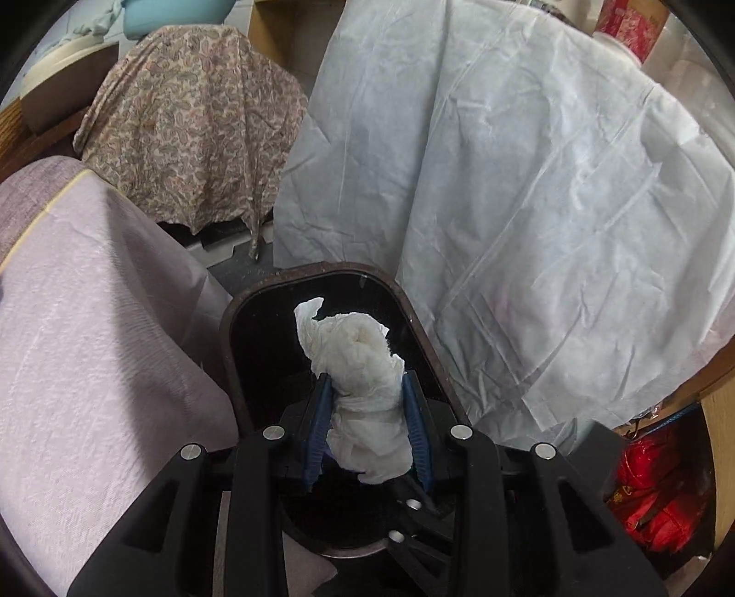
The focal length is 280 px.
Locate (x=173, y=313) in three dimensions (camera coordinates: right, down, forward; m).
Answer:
(-0.219, 0.005, 0.263)

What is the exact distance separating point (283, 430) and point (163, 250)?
0.256 meters

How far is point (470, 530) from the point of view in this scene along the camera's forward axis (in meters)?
0.042

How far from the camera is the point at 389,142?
0.362 m

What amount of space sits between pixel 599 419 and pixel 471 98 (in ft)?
1.320

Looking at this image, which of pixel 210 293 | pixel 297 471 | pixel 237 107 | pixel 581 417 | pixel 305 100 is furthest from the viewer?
pixel 305 100

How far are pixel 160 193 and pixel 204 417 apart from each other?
0.661m

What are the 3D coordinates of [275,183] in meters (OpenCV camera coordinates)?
(-0.273, -0.366, 0.740)

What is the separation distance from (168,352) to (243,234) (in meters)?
0.868

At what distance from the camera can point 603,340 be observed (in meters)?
0.211

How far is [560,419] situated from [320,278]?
339mm

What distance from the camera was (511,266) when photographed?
273 millimetres

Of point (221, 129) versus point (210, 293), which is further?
point (221, 129)

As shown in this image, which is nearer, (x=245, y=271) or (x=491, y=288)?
(x=491, y=288)

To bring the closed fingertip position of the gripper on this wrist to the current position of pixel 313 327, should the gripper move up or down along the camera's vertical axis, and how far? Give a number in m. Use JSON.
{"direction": "up", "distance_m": 0.026}

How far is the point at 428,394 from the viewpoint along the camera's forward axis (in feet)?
1.003

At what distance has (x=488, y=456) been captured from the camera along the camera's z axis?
2.57 inches

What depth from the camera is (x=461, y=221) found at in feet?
1.034

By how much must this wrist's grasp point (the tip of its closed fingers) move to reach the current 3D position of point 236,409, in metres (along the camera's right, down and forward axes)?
(-0.121, 0.058, 0.096)

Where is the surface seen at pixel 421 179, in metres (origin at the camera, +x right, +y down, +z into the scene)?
(0.070, -0.171, 0.344)

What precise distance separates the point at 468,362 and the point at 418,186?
0.254 meters

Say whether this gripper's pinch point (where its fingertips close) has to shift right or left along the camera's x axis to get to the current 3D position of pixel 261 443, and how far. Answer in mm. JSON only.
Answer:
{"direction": "left", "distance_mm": 29}

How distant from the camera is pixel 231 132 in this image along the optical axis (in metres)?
0.524

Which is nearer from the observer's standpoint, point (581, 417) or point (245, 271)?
point (581, 417)

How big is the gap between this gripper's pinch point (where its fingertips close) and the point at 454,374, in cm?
32.3

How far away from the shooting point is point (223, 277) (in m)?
0.867

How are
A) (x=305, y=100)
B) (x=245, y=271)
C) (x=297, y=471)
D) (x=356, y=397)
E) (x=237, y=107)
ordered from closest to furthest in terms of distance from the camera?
(x=297, y=471) → (x=356, y=397) → (x=237, y=107) → (x=305, y=100) → (x=245, y=271)
